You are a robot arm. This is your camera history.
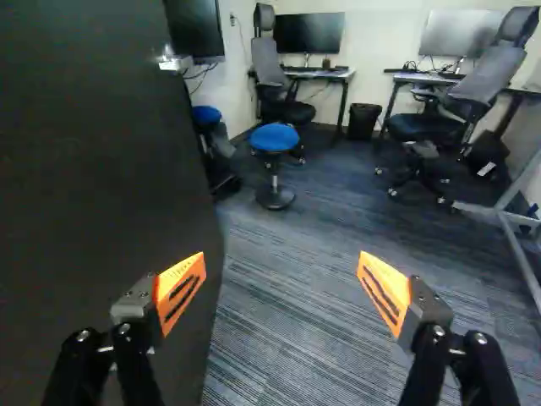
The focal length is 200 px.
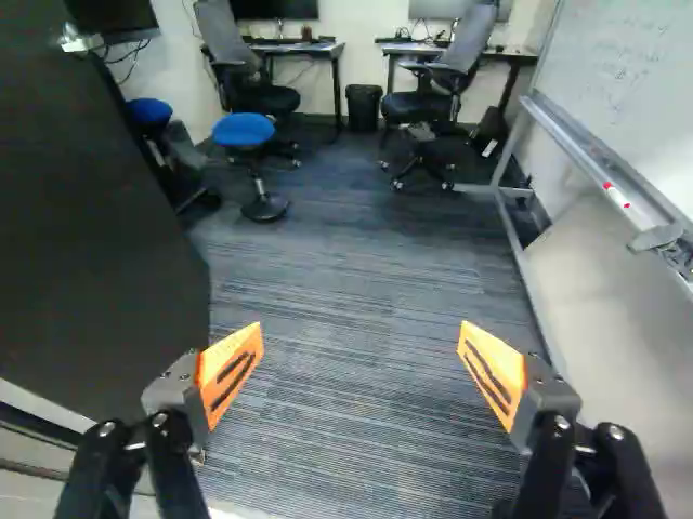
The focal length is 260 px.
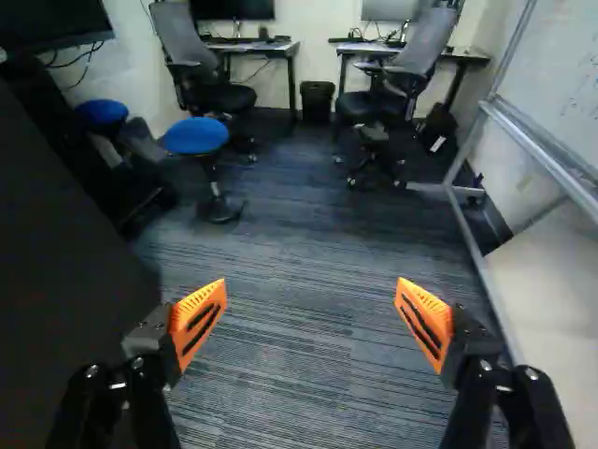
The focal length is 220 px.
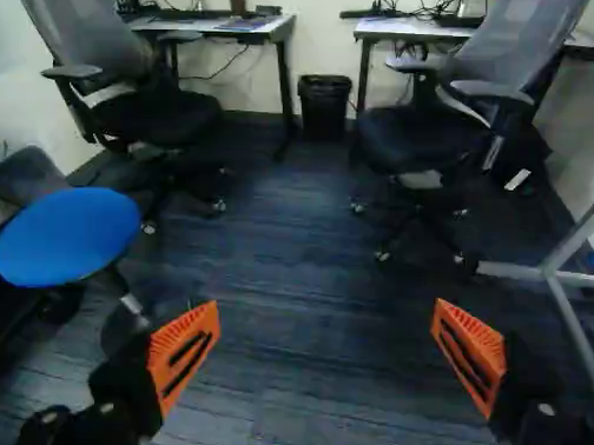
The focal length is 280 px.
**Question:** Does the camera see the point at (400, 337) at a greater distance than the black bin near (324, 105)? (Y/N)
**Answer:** N

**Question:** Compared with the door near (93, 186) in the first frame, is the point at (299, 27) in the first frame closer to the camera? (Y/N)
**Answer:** N

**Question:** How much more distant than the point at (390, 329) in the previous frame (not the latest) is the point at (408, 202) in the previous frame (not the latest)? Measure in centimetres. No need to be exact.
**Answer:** 62 cm

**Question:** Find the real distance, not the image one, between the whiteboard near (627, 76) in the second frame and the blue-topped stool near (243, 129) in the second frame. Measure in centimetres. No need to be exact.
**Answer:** 159 cm

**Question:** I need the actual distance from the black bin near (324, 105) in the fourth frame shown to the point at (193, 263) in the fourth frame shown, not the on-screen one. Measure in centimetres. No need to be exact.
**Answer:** 138 cm

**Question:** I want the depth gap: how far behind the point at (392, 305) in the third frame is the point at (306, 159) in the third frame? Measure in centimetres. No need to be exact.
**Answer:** 98 cm

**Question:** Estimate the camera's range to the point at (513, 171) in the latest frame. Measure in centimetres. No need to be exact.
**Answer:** 162 cm

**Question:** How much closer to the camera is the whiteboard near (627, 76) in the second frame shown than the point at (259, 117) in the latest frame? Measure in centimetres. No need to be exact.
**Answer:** 173 cm

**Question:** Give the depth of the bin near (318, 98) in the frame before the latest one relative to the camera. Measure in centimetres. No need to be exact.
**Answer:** 241 cm

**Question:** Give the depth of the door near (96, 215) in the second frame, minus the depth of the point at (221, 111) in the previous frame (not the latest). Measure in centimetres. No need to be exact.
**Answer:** -106 cm

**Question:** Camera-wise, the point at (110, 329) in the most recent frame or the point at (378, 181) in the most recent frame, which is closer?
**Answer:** the point at (110, 329) in the most recent frame

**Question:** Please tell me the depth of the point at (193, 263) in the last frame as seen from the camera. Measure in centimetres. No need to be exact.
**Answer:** 138 cm

